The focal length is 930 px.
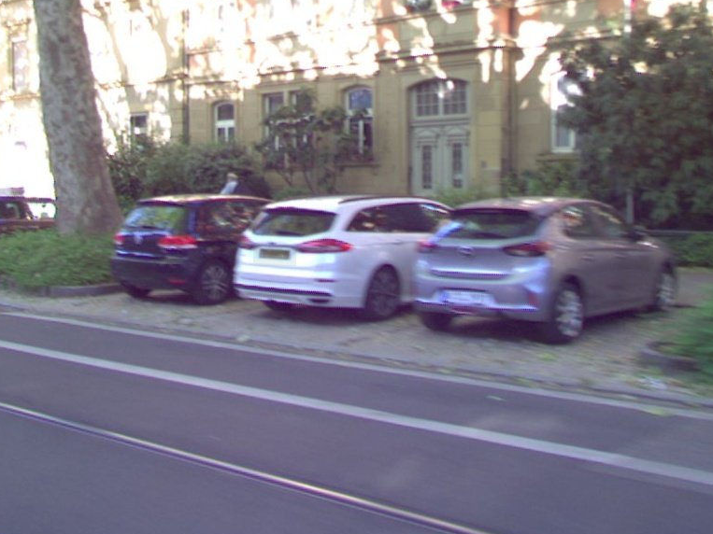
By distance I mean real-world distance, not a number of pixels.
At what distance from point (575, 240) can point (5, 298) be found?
844 cm

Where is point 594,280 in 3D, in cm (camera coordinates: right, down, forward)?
(244, 12, 993)

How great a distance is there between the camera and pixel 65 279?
44.4ft

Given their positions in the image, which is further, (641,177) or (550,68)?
(550,68)

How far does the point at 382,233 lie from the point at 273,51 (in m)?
15.9

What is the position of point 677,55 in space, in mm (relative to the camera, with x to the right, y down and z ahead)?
(5718, -3708, 16971)

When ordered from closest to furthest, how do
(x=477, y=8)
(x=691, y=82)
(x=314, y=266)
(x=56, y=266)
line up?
(x=314, y=266), (x=56, y=266), (x=691, y=82), (x=477, y=8)

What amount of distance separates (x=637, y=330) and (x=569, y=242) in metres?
1.66

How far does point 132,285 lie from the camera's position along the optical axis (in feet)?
41.6

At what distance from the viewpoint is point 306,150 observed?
2546 cm

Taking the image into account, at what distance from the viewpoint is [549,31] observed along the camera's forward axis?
21.8m

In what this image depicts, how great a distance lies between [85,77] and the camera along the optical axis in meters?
14.9

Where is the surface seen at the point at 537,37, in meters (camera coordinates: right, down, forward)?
(4.23, -5.24, 21.90)

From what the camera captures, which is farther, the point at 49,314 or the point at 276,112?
the point at 276,112

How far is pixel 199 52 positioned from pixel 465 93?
987cm

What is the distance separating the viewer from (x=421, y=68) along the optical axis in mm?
23035

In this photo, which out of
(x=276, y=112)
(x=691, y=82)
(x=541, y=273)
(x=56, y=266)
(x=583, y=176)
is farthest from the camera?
(x=276, y=112)

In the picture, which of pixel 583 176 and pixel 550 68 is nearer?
pixel 550 68

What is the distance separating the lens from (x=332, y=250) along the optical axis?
1078cm

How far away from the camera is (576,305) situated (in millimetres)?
9555

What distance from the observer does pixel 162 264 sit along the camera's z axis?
40.8ft

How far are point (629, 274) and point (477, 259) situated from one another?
1.97 meters

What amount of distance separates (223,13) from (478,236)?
73.0 ft
